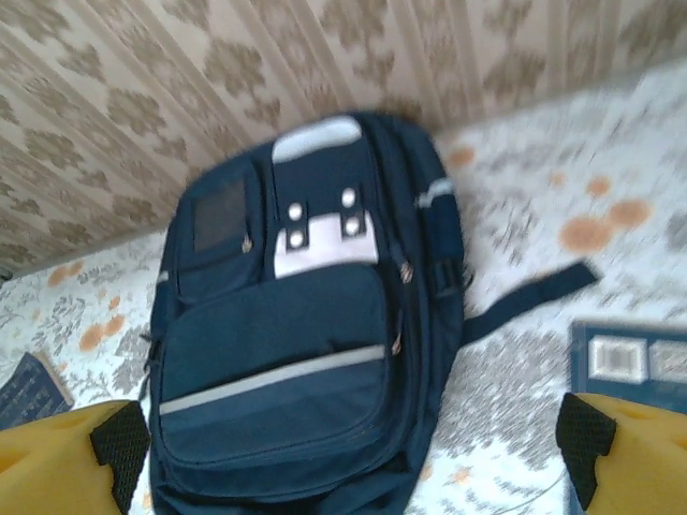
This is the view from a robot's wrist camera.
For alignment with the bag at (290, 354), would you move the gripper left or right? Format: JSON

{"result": "left"}

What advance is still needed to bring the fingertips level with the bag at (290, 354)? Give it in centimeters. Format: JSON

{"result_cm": 23.1}

